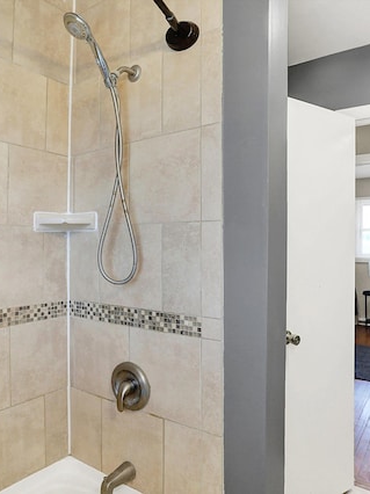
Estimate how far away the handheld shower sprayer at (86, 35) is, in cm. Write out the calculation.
Edges: (64, 14), (112, 86)
Actual size: about 27.7 cm
Size in pixels = sqrt((112 - 64)^2 + (86 - 14)^2) = 87 px
Focal length: about 370 px
Depth = focal length * actual size / size in pixels = 370 * 27.7 / 87 = 117.8 cm
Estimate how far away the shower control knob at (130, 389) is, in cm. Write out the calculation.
Edges: (129, 361), (130, 411)
Actual size: about 18.7 cm
Size in pixels = sqrt((130 - 129)^2 + (411 - 361)^2) = 50 px
Depth = focal length * actual size / size in pixels = 370 * 18.7 / 50 = 138.4 cm
